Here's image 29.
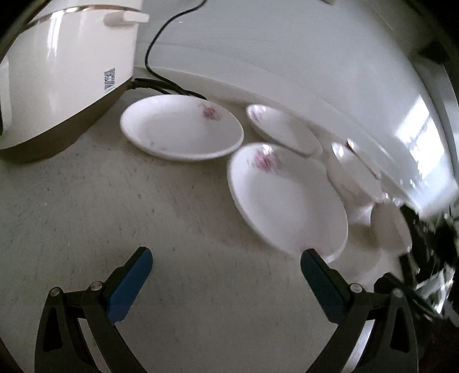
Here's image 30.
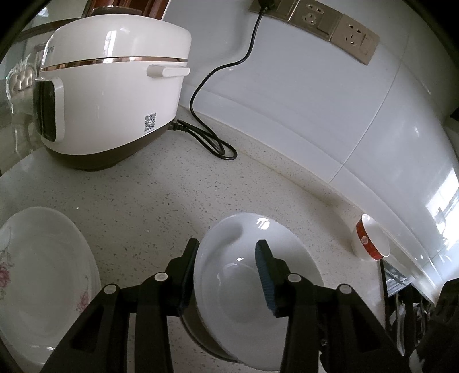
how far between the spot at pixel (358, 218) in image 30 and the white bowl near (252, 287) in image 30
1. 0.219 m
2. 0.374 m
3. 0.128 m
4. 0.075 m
2.
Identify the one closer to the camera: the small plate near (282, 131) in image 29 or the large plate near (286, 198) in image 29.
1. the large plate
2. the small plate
1.
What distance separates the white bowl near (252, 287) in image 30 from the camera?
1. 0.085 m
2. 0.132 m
2.
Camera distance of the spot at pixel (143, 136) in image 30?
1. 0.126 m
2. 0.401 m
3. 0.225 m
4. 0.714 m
3.
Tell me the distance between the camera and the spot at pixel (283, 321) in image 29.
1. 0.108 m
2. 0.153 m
1.
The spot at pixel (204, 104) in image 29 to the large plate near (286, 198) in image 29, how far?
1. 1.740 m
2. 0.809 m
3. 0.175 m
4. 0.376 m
3.
